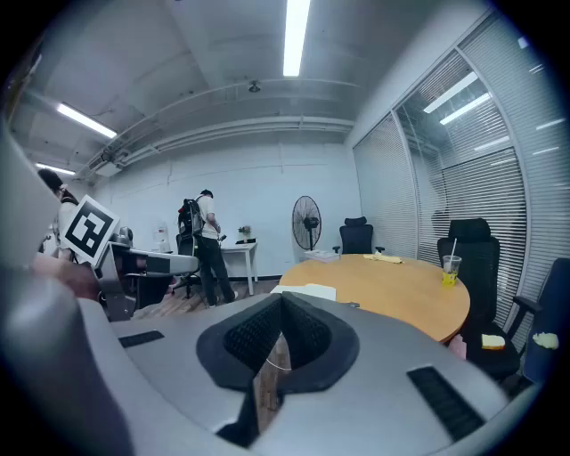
Q1. How far does point [258, 174] lie from the point of view of this shot? Use cm. Reply in plain English.
A1. The camera sees point [258, 174] at a depth of 239 centimeters.

Q2. Tell me the distance between the camera and point [346, 289]. Use cm. Reply in plain English.
A2. In this image, the depth of point [346, 289] is roughly 53 centimeters.

Q3. Measure point [327, 217] to point [399, 164], straight line. Use cm. Reply in plain English.
A3. The actual distance between point [327, 217] and point [399, 164] is close to 142 centimeters.

Q4. How far away does point [405, 227] sit from the point where this was shot? Use cm. Reply in plain English.
A4. In this image, the depth of point [405, 227] is roughly 124 centimeters.

Q5. Estimate the camera's range to point [199, 110]. Use cm. Reply in plain English.
A5. Point [199, 110] sits 194 centimeters from the camera.

Q6. Assess if point [208, 242] is at a larger distance from the camera than point [327, 217]. Return a boolean.
A6. False

Q7. depth from camera for point [399, 164]
Use cm. Reply in plain English.
A7. The picture puts point [399, 164] at a depth of 122 centimeters.

